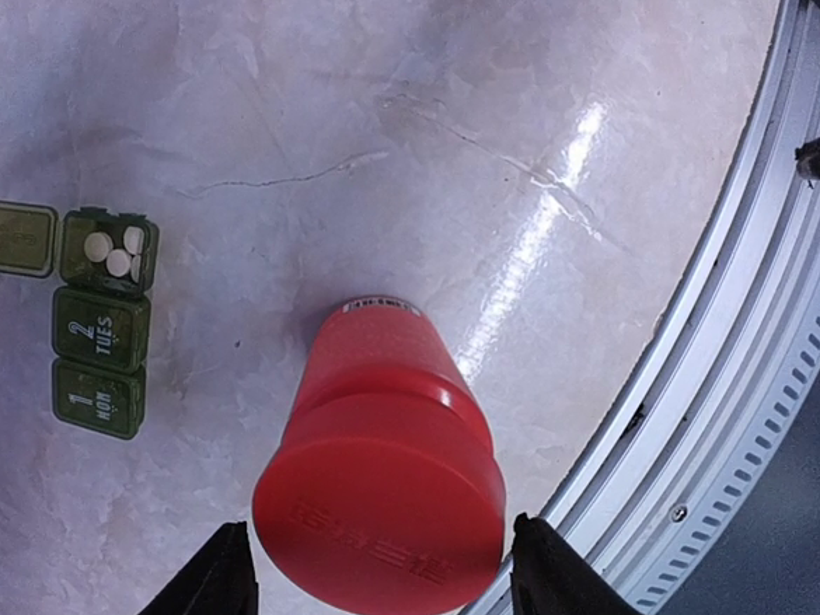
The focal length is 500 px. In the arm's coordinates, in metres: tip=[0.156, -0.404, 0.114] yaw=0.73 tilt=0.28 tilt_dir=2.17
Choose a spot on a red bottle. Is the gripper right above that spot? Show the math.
Red bottle: at (380, 496)
Where the gripper would land: (383, 545)
Error right in the picture ≈ -0.001 m
Error up in the picture ≈ 0.017 m
Picture right, in the arm's axes = (cos(yaw), sin(yaw)) = (cos(0.73), sin(0.73)) = (0.745, 0.667)
Picture up, in the arm's axes = (-sin(yaw), cos(yaw)) = (-0.667, 0.745)
Move = error right × picture right + error up × picture up = -0.001 × (0.745, 0.667) + 0.017 × (-0.667, 0.745) = (-0.012, 0.012) m
New position = tip + move = (0.156, -0.404) + (-0.012, 0.012) = (0.144, -0.392) m
Length of the move = √((-0.012)² + 0.012²) = 0.017 m
Lined up (within 0.02 m)? 0.017 < 0.02, so yes
